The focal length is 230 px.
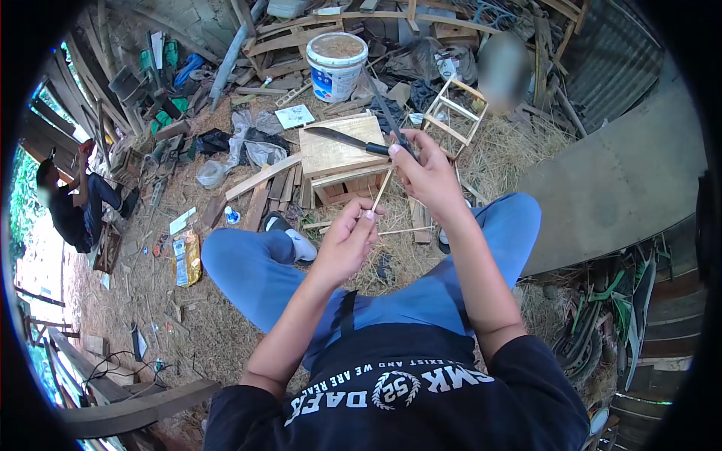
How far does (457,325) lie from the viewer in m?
0.41

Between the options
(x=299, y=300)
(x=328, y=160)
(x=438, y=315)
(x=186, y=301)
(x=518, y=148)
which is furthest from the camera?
(x=518, y=148)

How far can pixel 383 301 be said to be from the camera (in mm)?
479

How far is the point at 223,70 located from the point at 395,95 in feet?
3.50

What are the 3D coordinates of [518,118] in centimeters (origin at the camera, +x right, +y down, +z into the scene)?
(96.4, -68.3, 106.5)

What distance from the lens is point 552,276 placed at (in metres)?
0.90

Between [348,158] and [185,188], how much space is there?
3.275ft

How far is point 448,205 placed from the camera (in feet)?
0.96

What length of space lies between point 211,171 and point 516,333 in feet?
4.39

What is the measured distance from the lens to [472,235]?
29.9cm

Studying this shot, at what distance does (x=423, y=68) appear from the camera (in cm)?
114.1

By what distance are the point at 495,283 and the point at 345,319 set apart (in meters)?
0.29

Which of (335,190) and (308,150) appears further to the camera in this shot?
(335,190)

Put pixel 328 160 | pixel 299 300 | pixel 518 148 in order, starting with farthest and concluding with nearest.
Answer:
1. pixel 518 148
2. pixel 328 160
3. pixel 299 300

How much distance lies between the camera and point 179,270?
2.916 feet

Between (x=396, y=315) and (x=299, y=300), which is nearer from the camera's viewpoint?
(x=299, y=300)

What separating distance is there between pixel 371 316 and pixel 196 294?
92.9 cm

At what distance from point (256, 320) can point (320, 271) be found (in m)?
0.28

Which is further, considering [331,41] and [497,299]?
[331,41]

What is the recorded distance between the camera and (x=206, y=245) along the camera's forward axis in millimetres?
453

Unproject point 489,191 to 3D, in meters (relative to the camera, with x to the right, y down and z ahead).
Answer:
(0.620, -0.182, 0.993)

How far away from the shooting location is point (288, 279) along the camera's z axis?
49.9 centimetres

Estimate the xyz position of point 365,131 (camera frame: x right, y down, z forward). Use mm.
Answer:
(12, -345, 765)
